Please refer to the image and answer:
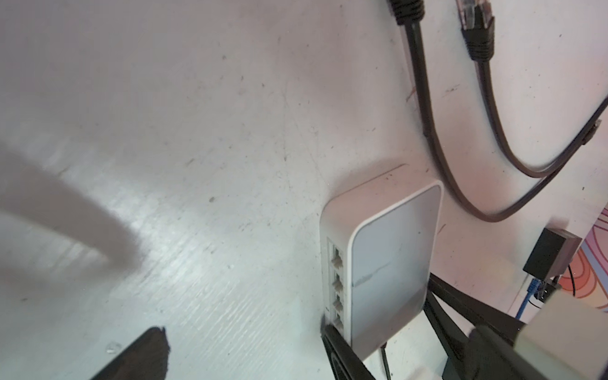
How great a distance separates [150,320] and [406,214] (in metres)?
0.120

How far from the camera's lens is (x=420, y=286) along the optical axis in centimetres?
19.7

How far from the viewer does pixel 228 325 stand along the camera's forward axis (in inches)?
5.81

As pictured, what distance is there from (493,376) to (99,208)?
12.2 centimetres

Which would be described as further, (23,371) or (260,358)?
(260,358)

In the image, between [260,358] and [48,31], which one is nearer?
[48,31]

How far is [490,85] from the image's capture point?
0.610 feet

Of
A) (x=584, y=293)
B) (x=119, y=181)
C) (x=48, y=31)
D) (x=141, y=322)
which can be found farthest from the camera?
(x=584, y=293)

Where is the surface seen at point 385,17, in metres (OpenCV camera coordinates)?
(0.035, -0.069, 0.127)

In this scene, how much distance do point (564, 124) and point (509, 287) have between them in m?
0.237

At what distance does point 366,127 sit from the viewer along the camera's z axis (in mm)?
147

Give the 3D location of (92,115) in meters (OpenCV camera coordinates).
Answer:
(-0.057, -0.019, 0.085)

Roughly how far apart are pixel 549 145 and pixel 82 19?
15.40 inches

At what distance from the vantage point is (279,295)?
0.521 ft

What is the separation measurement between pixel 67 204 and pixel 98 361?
60mm

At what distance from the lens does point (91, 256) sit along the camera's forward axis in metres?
0.101

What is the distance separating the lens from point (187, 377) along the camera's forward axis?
0.147m

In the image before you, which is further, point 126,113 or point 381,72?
point 381,72

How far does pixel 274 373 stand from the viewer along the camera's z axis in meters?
0.185

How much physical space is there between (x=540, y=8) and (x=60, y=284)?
292 millimetres

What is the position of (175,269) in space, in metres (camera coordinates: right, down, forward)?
(-0.048, 0.027, 0.120)

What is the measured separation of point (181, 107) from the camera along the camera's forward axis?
9.7 cm

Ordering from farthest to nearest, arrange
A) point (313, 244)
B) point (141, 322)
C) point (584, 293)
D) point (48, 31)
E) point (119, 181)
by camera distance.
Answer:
point (584, 293) > point (313, 244) > point (141, 322) > point (119, 181) > point (48, 31)
